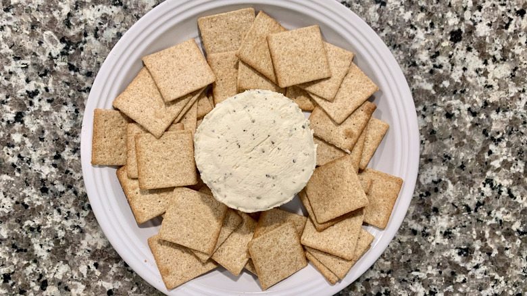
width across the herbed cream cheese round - 7.3 cm
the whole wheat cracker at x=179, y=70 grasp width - 3.5 cm
